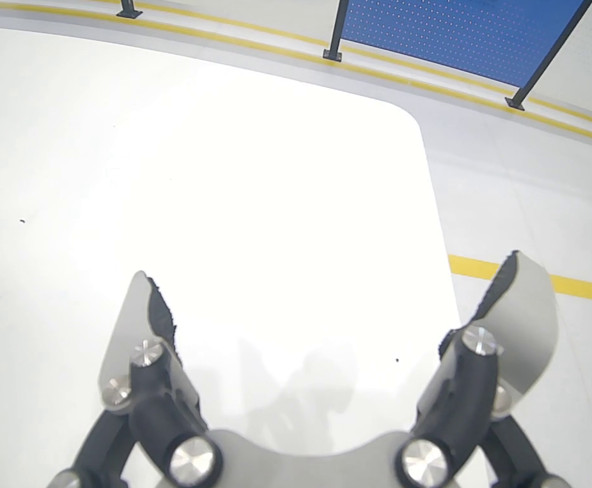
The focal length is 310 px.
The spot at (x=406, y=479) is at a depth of 5.1 cm.
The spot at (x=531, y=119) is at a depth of 218.6 cm.
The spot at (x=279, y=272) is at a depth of 24.7 cm.
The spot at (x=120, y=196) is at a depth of 27.2 cm.
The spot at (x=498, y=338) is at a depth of 7.8 cm.
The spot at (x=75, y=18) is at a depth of 214.2 cm.
